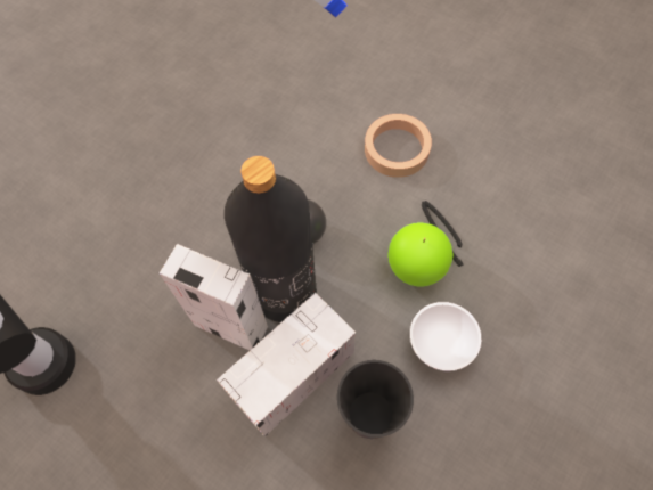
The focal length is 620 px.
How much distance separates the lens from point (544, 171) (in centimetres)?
91.7

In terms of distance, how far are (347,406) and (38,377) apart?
0.384 m

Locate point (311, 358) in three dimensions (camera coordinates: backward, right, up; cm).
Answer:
(-71.2, -1.7, -13.1)

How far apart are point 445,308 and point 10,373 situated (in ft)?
1.819

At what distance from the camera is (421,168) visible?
919 millimetres

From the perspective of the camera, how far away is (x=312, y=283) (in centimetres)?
77.4

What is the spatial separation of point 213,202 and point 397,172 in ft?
0.893

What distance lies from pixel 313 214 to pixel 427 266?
0.540 ft

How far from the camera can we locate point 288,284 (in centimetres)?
70.8

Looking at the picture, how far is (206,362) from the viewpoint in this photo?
0.804 m

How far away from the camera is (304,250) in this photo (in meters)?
0.665

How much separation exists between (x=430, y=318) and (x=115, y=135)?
0.556m

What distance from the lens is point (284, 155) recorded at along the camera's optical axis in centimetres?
93.8

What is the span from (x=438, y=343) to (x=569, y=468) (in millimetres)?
210

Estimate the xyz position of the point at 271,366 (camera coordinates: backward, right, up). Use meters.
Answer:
(-0.709, -0.062, -0.139)

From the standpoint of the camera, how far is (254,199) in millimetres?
580

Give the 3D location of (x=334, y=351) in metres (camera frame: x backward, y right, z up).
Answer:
(-0.715, 0.010, -0.123)

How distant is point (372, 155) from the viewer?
2.974 feet
